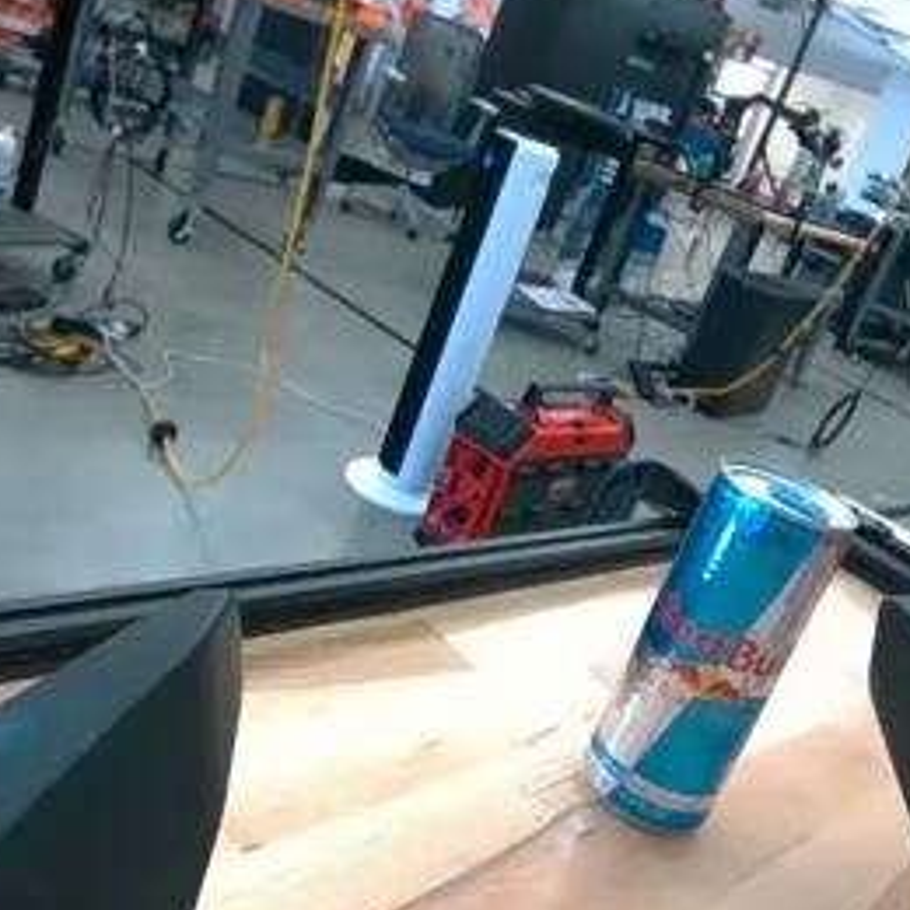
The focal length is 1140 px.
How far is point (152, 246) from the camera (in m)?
3.915
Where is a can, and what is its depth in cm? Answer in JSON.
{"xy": [771, 526], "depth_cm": 37.9}
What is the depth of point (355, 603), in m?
0.492
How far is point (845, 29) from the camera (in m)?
4.953
